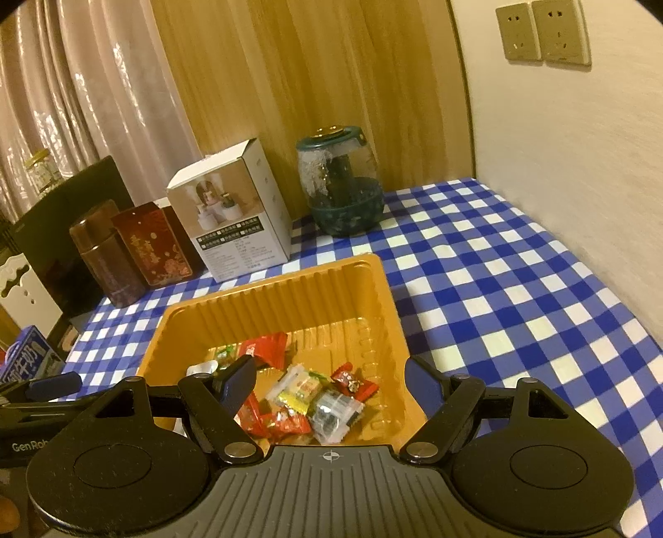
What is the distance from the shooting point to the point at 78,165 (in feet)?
3.562

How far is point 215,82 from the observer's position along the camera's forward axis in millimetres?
417

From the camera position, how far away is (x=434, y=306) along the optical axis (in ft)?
1.096

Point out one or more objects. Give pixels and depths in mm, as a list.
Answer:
- yellow candy [301, 387]: 258 mm

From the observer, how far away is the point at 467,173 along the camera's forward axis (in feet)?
1.849

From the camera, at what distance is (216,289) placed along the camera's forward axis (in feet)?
1.597

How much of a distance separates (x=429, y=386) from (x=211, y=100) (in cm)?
54.3

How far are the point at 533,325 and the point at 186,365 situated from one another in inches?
15.57

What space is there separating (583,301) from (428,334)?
195 millimetres

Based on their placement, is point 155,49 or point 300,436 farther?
point 155,49

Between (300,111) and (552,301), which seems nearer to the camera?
(552,301)

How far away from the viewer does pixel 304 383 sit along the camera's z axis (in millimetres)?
260

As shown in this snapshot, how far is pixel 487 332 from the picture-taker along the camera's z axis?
0.287 m

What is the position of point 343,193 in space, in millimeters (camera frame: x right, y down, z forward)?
(19, -135, 440)

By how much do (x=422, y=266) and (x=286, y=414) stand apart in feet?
0.833

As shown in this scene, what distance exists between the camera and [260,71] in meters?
0.418

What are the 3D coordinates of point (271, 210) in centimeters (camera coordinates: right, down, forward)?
(-9.0, -11.5, 45.7)

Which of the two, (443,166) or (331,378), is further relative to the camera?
(443,166)
